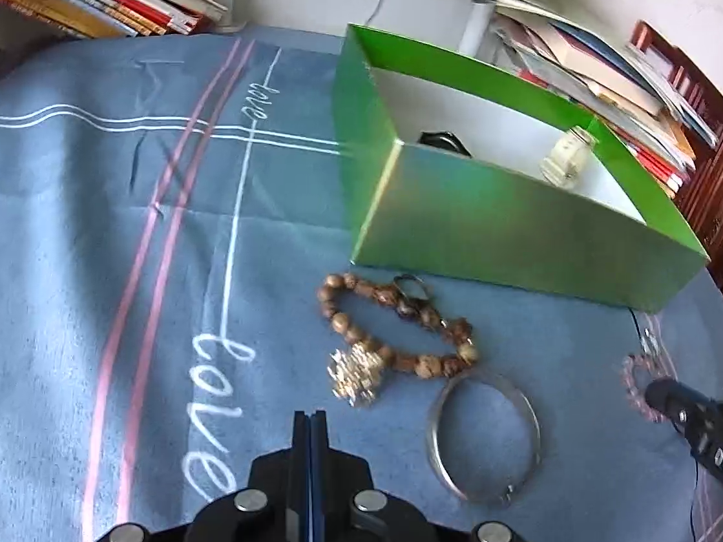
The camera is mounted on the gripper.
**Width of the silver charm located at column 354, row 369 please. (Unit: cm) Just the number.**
2.2

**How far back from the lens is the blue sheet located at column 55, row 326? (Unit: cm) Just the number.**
14.9

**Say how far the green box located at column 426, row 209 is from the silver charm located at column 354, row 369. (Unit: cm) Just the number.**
7.6

